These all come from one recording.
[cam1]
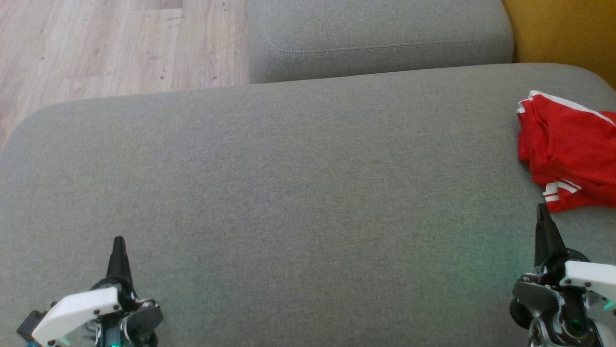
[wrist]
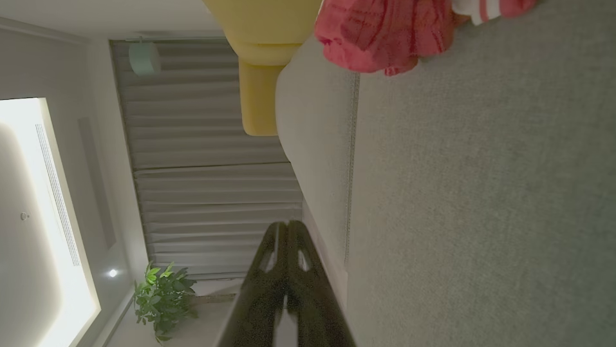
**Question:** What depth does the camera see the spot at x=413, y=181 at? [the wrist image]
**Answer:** The depth is 23.9 centimeters.

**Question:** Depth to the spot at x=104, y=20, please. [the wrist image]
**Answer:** 227.6 centimeters.

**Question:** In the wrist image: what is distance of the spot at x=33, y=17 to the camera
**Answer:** 206.3 centimeters, roughly.

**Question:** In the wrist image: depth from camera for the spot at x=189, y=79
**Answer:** That's 330.9 centimeters.

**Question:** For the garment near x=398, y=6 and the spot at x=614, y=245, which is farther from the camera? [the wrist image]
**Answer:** The garment near x=398, y=6, it's more distant.

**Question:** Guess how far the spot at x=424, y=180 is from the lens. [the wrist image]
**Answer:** Close to 22.5 centimeters.

